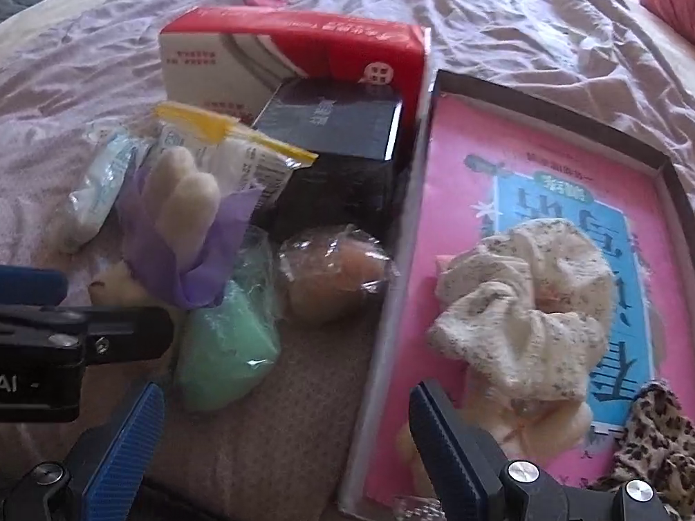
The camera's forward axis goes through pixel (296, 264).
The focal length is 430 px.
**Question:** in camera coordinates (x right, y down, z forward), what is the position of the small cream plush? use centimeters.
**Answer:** (10.0, 5.8, 13.7)

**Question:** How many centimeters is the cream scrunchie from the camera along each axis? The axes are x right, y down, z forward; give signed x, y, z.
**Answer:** (8.9, 1.4, 14.2)

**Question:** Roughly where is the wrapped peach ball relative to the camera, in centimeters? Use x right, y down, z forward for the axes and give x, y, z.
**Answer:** (1.8, -0.1, 17.3)

